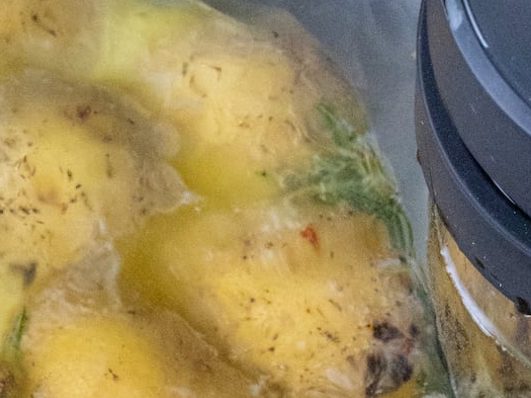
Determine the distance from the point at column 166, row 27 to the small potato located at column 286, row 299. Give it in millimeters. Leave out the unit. 57
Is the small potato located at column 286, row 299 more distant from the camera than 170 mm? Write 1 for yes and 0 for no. 1
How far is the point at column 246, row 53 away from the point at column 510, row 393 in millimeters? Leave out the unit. 74
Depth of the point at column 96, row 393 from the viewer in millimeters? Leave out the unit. 365
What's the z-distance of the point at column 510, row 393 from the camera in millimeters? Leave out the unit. 377
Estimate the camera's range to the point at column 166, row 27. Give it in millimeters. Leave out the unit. 398
